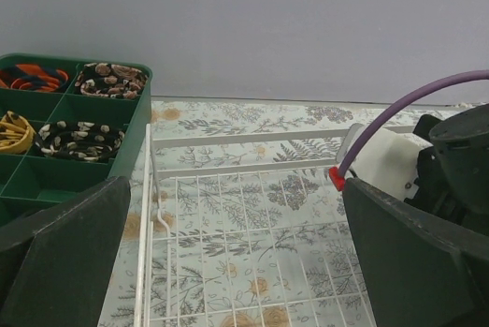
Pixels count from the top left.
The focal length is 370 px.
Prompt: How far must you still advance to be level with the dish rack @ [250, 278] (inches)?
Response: Estimated 2.6 inches.

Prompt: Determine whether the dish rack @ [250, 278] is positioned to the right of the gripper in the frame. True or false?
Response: True

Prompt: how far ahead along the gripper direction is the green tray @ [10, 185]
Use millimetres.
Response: 140 millimetres.

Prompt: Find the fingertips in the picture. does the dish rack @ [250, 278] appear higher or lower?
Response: The dish rack @ [250, 278] is lower in the picture.

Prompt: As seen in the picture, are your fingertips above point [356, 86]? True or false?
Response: False.

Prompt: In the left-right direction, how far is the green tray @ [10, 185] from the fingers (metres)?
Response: Approximately 0.256 metres to the left.

